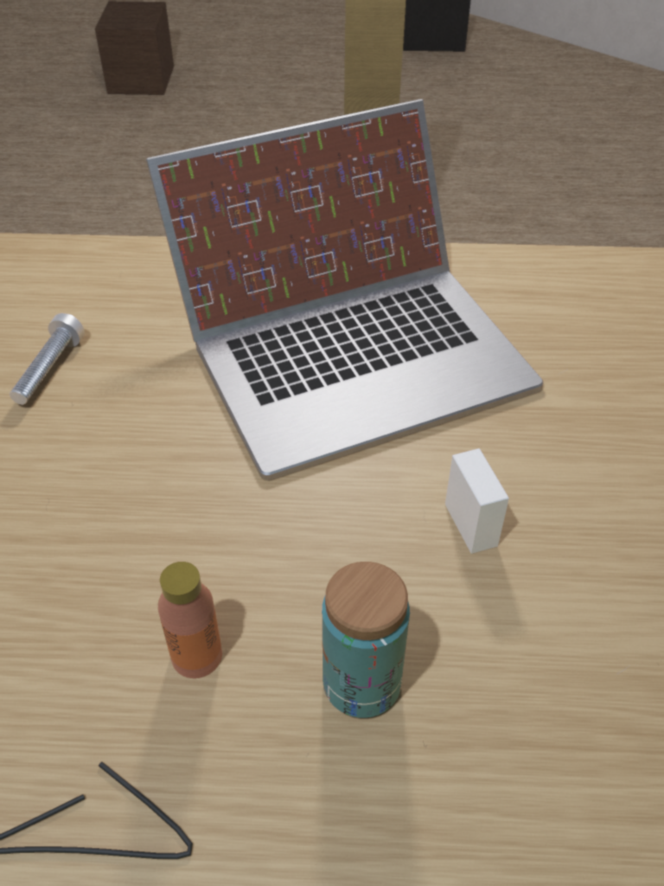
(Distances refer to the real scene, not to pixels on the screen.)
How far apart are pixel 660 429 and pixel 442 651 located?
0.360m

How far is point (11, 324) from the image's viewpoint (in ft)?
3.440

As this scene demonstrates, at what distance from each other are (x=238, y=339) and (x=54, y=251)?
12.27 inches

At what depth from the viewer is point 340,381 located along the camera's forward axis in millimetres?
965

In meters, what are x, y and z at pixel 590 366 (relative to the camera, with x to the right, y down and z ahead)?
(0.290, -0.086, 1.001)

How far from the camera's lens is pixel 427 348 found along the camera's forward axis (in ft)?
3.285

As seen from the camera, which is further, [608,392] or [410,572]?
[608,392]

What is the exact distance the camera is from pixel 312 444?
0.904 m

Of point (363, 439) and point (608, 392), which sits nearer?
point (363, 439)

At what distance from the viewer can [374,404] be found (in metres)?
0.943

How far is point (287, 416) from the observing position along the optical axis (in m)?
0.931

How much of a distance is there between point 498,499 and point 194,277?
43.4cm

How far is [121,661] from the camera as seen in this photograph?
753 millimetres

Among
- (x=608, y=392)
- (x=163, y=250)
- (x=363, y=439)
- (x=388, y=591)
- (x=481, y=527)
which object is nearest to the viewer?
(x=388, y=591)

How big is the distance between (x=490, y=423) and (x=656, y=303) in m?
0.300

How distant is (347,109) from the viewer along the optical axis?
201.3 cm

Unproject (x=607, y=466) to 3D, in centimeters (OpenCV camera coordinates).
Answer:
(27.7, 2.4, 90.1)
